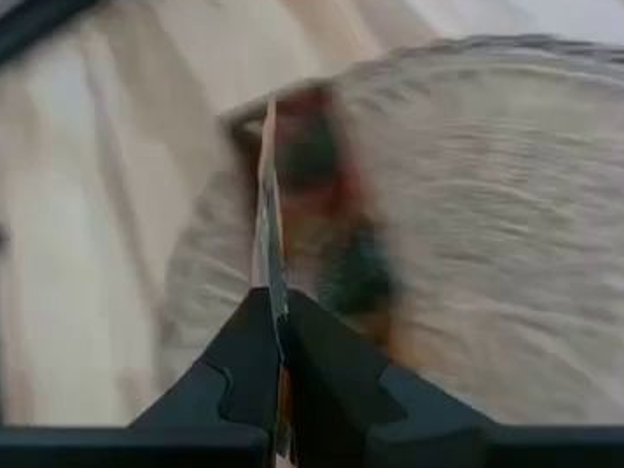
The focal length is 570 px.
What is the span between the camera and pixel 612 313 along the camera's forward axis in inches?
12.22

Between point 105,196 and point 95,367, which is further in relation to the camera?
point 105,196

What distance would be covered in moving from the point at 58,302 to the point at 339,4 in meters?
0.321

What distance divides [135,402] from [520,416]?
0.747ft

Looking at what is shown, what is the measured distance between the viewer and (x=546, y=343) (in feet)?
1.027

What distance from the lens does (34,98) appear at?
1.693 feet

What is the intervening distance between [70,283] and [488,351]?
295 mm

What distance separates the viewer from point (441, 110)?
38.2 cm

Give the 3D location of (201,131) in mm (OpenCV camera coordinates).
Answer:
(-88, -81, 437)

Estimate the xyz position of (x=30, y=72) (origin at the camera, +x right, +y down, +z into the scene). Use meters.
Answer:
(-0.287, -0.166, 0.534)

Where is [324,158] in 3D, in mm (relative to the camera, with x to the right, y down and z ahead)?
(5, -42, 316)

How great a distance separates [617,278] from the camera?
0.316 metres

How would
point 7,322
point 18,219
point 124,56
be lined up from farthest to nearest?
point 124,56
point 18,219
point 7,322

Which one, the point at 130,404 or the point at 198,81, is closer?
the point at 130,404

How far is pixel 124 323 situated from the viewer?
15.33 inches

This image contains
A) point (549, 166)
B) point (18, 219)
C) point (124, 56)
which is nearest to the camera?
point (549, 166)

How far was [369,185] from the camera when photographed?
0.375 meters

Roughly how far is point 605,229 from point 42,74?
49.4cm

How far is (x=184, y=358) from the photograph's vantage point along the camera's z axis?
0.366m

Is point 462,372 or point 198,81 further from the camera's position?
point 198,81

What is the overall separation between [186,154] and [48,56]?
231 millimetres

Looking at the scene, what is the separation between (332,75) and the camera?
0.420m

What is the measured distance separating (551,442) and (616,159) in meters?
0.341
